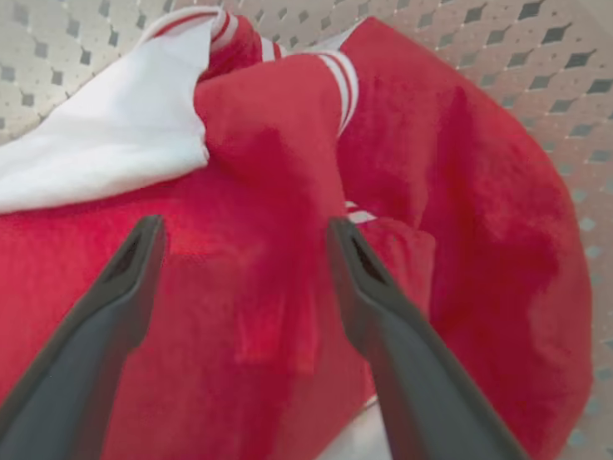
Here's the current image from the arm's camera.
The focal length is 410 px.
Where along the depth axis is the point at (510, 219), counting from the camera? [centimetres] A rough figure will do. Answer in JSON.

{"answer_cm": 16}

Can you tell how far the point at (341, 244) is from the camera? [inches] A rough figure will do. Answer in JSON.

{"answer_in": 4}

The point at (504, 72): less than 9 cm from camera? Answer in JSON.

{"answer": false}

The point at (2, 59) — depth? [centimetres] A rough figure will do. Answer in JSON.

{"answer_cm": 9}

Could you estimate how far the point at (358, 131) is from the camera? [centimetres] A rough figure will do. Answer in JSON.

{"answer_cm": 15}

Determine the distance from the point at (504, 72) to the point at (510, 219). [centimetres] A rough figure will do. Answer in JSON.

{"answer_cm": 6}

